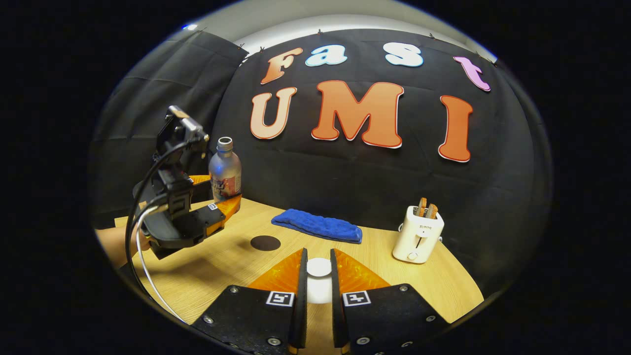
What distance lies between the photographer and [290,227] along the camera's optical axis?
22.16 inches

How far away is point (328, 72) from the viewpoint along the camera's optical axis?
555mm

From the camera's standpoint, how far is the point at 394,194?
1.778ft

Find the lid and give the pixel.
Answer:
(319,267)

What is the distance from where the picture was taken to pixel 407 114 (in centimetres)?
44.9

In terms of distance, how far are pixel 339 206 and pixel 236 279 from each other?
49.5 centimetres

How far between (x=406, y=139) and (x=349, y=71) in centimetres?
41.7

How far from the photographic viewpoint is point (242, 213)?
0.635 m

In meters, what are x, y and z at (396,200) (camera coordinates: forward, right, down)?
(0.544, 0.302, 0.080)

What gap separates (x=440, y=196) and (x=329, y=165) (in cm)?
47.2

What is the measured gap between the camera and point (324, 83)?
0.566 meters

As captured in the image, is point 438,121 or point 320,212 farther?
point 320,212

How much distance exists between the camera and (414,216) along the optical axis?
1.203 ft

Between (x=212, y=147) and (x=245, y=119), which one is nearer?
(x=245, y=119)

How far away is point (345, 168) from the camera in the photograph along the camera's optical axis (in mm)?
600

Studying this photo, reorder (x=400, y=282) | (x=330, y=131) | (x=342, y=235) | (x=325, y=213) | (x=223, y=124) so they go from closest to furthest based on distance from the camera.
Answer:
(x=400, y=282) → (x=342, y=235) → (x=330, y=131) → (x=325, y=213) → (x=223, y=124)

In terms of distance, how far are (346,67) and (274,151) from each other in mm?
572

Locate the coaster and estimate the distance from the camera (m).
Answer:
(265,242), 0.434 m

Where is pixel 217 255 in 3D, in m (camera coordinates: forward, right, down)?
(0.312, -0.264, 0.222)
